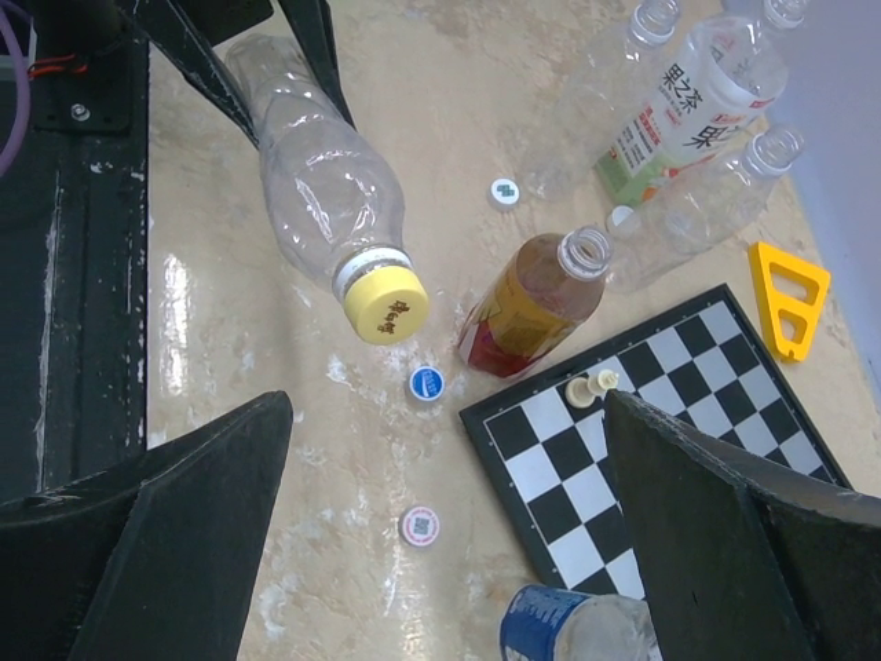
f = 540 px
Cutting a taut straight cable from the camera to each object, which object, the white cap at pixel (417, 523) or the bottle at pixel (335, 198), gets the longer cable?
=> The white cap
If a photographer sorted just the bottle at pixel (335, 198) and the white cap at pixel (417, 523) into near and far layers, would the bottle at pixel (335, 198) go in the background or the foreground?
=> The foreground
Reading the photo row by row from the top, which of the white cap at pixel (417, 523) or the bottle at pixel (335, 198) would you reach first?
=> The bottle
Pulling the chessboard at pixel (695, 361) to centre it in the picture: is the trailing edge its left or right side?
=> Right
